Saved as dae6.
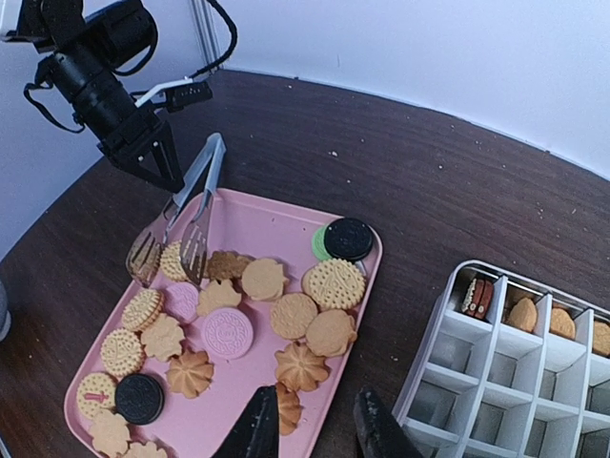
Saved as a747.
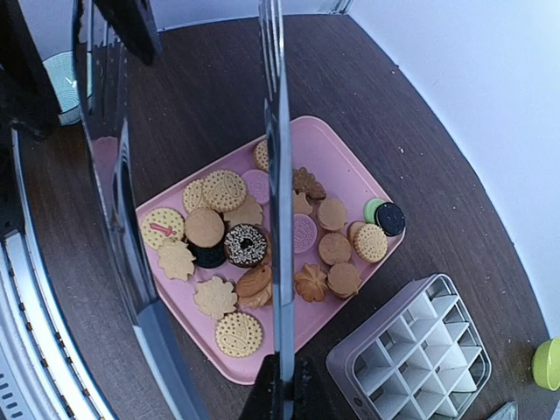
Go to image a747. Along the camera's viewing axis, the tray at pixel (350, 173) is 16 inches out.
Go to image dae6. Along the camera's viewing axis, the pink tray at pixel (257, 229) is 13 inches out.
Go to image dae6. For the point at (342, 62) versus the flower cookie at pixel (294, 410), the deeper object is the point at (342, 62).
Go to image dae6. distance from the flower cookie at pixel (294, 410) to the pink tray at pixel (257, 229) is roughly 7 inches
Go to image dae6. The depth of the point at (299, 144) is 17 inches.
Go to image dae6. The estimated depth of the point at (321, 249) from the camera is 12 inches.
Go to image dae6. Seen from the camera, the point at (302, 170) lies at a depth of 16 inches.
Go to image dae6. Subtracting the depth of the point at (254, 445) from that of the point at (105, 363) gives 7 inches.
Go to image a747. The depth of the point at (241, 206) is 13 inches.
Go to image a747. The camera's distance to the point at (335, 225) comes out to 14 inches.
